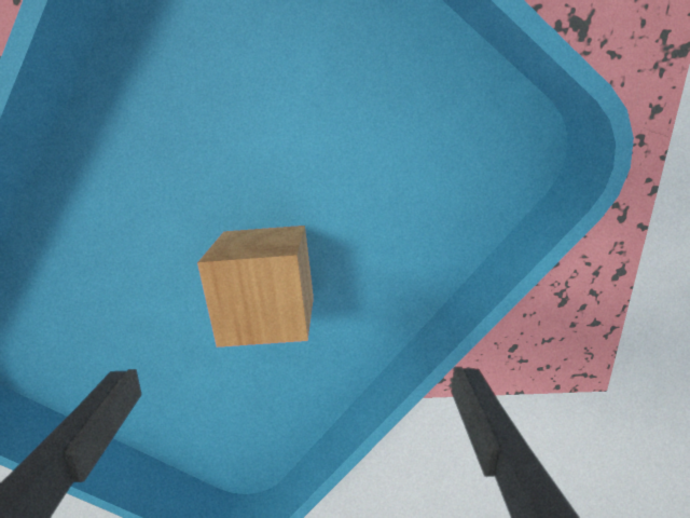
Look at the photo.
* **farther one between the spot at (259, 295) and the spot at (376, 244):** spot at (376, 244)
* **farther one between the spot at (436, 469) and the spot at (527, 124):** spot at (436, 469)
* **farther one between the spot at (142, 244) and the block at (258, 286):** spot at (142, 244)
